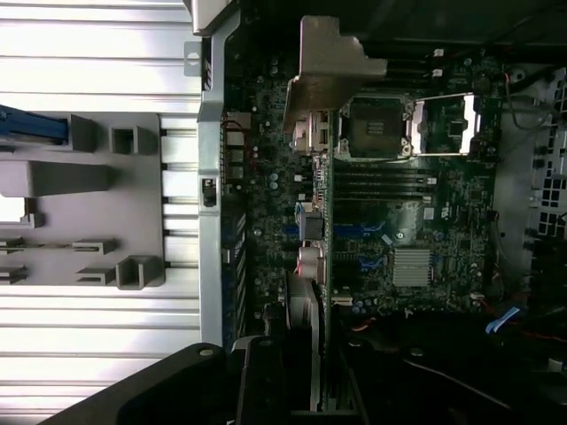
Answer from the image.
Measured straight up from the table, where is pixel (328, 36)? 31.9 cm.
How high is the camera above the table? 41.5 cm.
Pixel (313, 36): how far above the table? 31.9 cm.
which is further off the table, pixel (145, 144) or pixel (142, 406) Pixel (142, 406).
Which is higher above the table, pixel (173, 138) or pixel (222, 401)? Pixel (222, 401).
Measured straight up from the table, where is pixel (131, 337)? 0.0 cm.
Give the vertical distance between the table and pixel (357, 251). 1.5 cm.
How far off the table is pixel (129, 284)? 3.6 cm.
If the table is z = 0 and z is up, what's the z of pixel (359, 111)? 1.7 cm.
